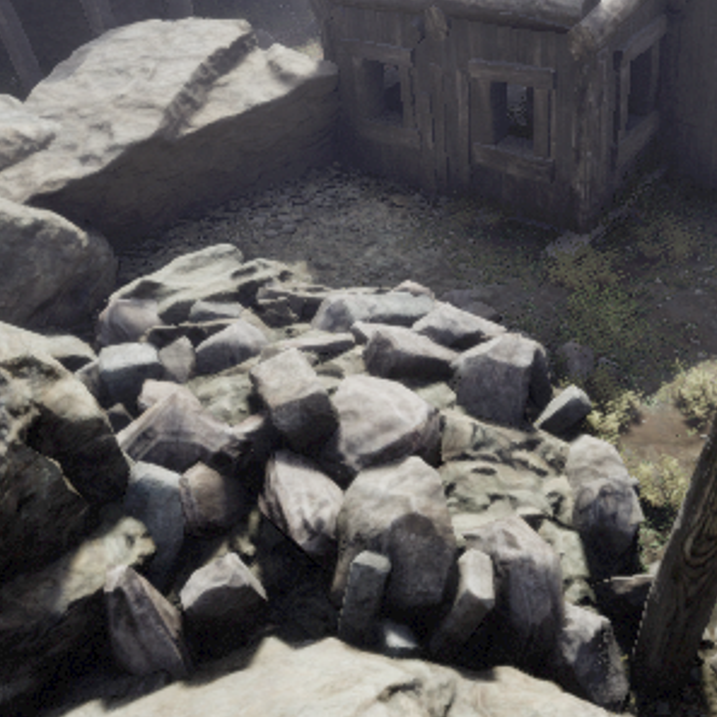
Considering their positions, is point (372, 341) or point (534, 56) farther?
point (534, 56)

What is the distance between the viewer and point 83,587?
18.5 feet

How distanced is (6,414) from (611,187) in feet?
28.0

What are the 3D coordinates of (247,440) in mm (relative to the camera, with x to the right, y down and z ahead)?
(-888, 722, 6612)

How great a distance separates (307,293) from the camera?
9.97 m

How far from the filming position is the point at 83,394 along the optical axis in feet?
21.0

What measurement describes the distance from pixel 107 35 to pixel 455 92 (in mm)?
6252

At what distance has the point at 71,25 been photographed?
59.0ft

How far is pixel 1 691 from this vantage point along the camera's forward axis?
5215mm

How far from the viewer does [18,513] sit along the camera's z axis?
17.9 ft

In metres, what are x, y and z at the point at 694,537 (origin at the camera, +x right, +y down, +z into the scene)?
(2.08, 1.11, 4.46)

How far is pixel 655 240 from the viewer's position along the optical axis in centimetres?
1071

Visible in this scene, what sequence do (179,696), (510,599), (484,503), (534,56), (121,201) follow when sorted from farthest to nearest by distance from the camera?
(121,201) → (534,56) → (484,503) → (510,599) → (179,696)

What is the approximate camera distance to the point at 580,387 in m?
8.22

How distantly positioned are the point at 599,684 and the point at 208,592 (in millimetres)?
2901

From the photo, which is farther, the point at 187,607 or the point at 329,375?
the point at 329,375

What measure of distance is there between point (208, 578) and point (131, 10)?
1631cm

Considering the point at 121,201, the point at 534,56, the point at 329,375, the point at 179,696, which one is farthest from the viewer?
the point at 121,201

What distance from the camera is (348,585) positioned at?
5.57m

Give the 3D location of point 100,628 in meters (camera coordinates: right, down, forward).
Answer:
(-1.85, 2.01, 5.77)

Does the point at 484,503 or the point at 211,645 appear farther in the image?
the point at 484,503

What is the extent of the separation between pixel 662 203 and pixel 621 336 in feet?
12.4

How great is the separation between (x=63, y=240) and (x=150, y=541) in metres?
4.89
